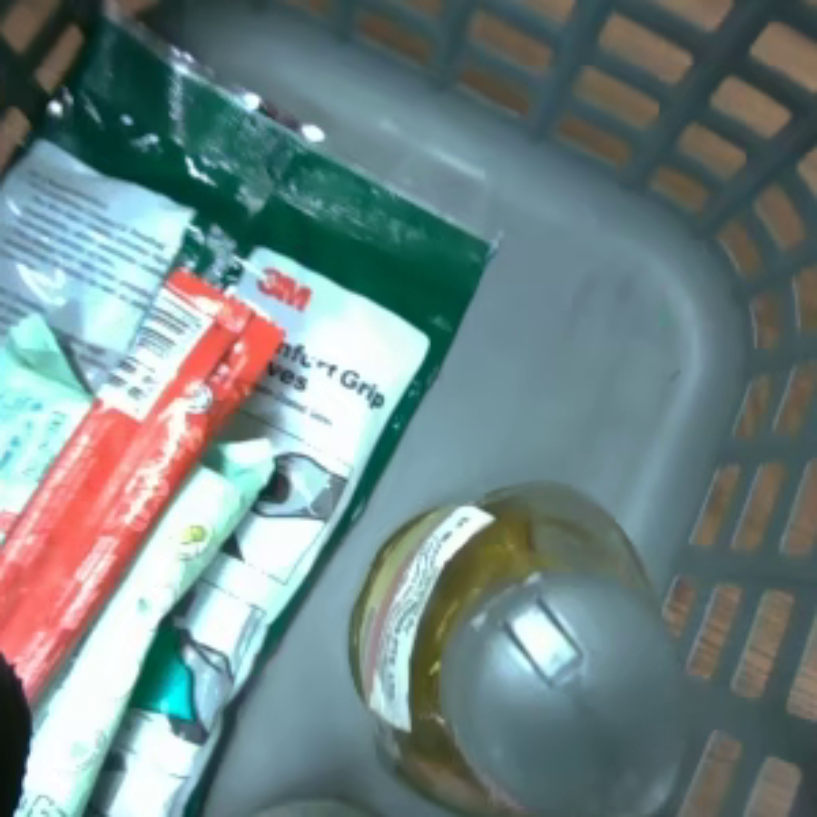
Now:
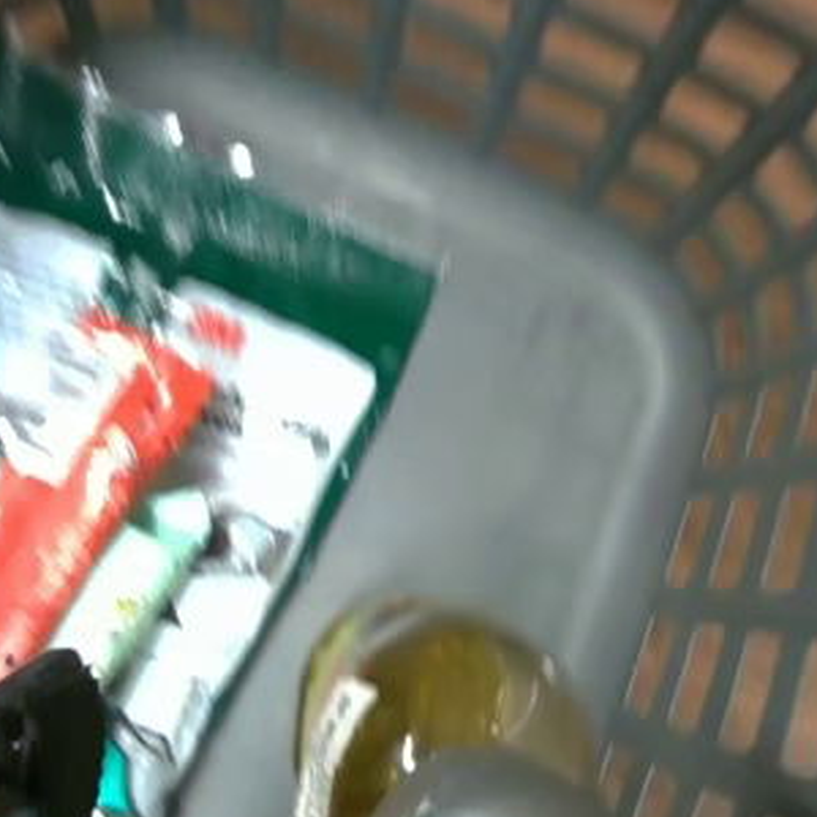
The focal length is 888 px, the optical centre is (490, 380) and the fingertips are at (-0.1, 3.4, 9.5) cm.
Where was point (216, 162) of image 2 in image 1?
[289, 129]
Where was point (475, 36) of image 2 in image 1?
[537, 26]
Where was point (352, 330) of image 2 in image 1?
[409, 295]
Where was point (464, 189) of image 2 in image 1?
[520, 167]
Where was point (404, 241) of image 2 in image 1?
[461, 212]
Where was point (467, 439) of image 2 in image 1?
[511, 401]
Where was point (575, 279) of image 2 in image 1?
[622, 256]
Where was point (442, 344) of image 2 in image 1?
[494, 312]
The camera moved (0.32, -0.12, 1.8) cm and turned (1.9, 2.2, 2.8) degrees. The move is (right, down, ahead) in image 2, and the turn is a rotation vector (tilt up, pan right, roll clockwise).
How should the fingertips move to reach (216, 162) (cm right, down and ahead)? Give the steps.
Same point in image 1: (289, 129)
Lens distortion: small
Corrected for the turn = (289, 129) rotated by (-1.9, -2.2, -2.8) degrees = (243, 169)
Parallax in x = 243 − 216 = 27 px
Pixels from centre = 243 − 490 = -247 px
Depth = (focal length × move right − pixels from centre × move ahead) ÷ parallax = (888 × 0.32 − (-247) × 1.8) ÷ 27 = (284.16 − (-444.6)) ÷ 27 = 728.76 ÷ 27 = 27.0 cm
Right of the camera = (x − centre x) × depth ÷ focal length = (216 − 490) × 27.0 ÷ 888 = -8.3 cm
Down from the camera = (y − centre y) × depth ÷ focal length = (162 − 380) × 27.0 ÷ 888 = -6.6 cm
From the fingertips = (right, down, depth) − fingertips = (-8.3, -6.6, 27.0) − (-0.1, 3.4, 9.5) = (-8.2, -10.0, 17.5) cm
Between the fingers? no
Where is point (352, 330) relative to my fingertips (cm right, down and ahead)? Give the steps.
Same point in image 1: (409, 295)
Lens distortion: small
Corrected for the turn = (409, 295) rotated by (-1.9, -2.2, -2.8) degrees = (371, 329)
Parallax in x = 371 − 352 = 19 px
Pixels from centre = 371 − 490 = -119 px
Depth = (focal length × move right − pixels from centre × move ahead) ÷ parallax = (888 × 0.32 − (-119) × 1.8) ÷ 19 = (284.16 − (-214.2)) ÷ 19 = 498.36 ÷ 19 = 26.2 cm
Right of the camera = (x − centre x) × depth ÷ focal length = (352 − 490) × 26.2 ÷ 888 = -4.1 cm
Down from the camera = (y − centre y) × depth ÷ focal length = (330 − 380) × 26.2 ÷ 888 = -1.5 cm
From the fingertips = (right, down, depth) − fingertips = (-4.1, -1.5, 26.2) − (-0.1, 3.4, 9.5) = (-4.0, -4.9, 16.7) cm
Between the fingers? no
